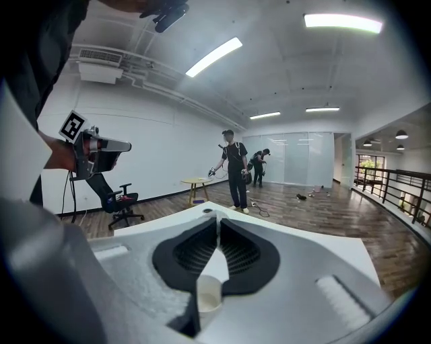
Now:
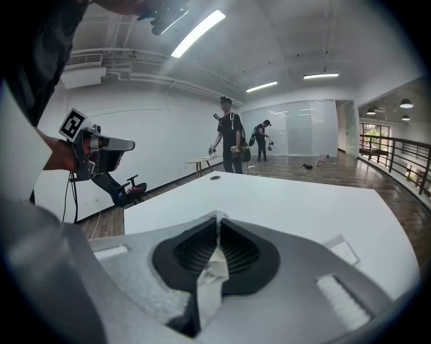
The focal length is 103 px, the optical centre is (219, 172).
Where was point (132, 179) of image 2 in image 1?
[125, 186]
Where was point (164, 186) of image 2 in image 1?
[155, 199]
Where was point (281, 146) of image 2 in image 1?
[278, 174]
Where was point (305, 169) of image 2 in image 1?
[299, 200]
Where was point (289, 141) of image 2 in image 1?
[286, 169]
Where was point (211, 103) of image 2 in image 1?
[215, 124]
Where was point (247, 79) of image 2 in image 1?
[252, 107]
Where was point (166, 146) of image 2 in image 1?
[165, 159]
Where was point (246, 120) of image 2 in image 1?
[246, 145]
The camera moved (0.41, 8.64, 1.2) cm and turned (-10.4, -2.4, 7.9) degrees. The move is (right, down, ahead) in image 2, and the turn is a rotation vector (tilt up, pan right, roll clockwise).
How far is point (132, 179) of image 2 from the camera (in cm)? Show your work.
Same point in image 1: (125, 186)
Lens distortion: too large to triangulate
Depth by eye: about 151.2 cm
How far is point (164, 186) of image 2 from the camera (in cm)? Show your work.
Same point in image 1: (155, 199)
Lens distortion: too large to triangulate
Depth by eye: about 249.6 cm
